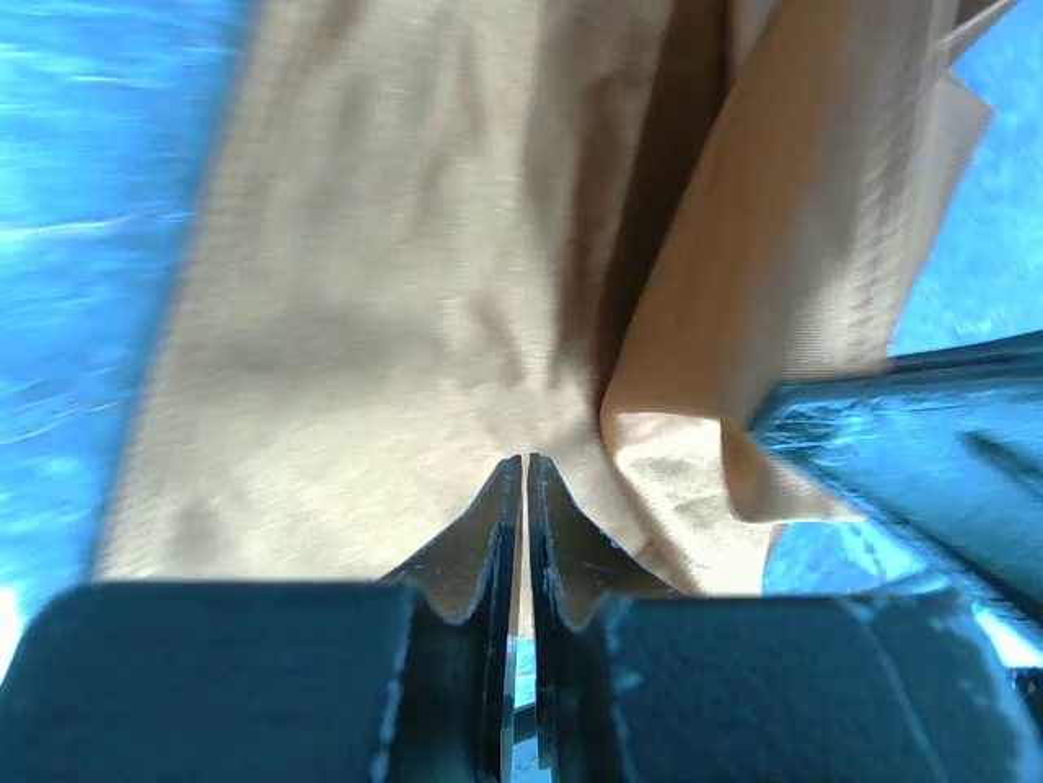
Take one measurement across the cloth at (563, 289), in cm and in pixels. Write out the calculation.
Physical span ≈ 14.9 cm
Edge pixels: (184, 279), (904, 298)
Span in the image = √((904 − 184)² + (298 − 279)²) = 720 px
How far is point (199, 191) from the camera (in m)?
0.13
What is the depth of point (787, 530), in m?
0.32
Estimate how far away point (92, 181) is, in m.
0.12
